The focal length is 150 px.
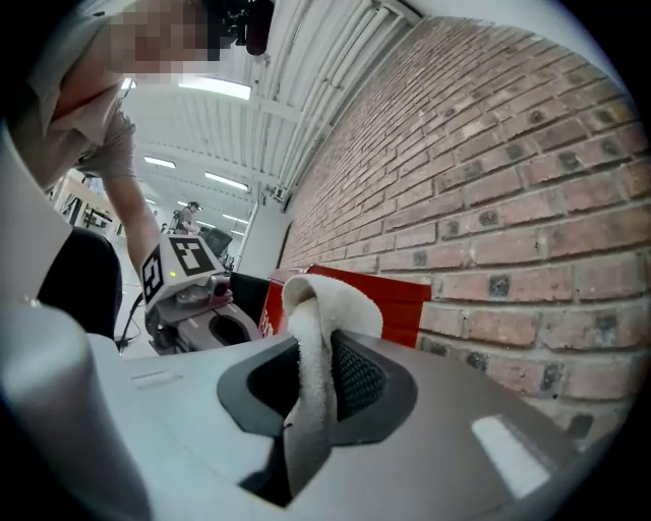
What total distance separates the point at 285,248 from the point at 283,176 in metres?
1.70

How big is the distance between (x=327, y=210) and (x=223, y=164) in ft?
12.20

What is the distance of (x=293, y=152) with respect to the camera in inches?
90.18

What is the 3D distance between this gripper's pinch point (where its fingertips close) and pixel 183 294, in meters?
0.14

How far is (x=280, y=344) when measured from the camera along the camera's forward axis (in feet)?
0.25

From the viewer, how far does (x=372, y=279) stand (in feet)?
0.52

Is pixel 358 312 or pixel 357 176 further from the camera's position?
pixel 357 176

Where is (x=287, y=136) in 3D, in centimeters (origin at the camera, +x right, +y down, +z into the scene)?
(-63.5, -212.4, 229.9)

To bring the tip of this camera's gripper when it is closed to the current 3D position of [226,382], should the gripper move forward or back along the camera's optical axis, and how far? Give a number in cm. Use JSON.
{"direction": "back", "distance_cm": 6.8}

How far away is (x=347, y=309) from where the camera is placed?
9.9 centimetres

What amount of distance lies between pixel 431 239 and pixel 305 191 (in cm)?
197.5

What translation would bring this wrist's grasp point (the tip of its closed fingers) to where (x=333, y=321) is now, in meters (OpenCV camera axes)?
(0.013, -0.011, -0.012)

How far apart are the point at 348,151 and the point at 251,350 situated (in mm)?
1176

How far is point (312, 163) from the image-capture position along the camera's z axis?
2.30 metres

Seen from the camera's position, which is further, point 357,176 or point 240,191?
point 240,191

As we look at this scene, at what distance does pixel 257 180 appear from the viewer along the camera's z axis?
3.39 metres

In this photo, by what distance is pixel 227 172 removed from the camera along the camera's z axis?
3305mm

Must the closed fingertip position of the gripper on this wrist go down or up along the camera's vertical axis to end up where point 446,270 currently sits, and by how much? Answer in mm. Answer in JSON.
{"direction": "up", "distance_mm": 25}

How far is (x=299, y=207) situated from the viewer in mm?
2127

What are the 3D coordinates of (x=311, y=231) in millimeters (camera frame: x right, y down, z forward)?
(-87, -189, 1176)

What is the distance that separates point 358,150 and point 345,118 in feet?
3.34

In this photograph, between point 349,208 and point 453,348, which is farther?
point 349,208

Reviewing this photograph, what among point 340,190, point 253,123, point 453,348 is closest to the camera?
point 453,348

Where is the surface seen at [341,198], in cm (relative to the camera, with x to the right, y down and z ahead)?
(10.1, -31.6, 81.8)

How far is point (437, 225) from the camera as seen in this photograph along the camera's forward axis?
287mm

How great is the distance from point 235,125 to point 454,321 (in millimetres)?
3643

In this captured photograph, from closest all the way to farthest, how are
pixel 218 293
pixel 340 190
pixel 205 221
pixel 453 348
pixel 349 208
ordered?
pixel 218 293, pixel 453 348, pixel 349 208, pixel 340 190, pixel 205 221
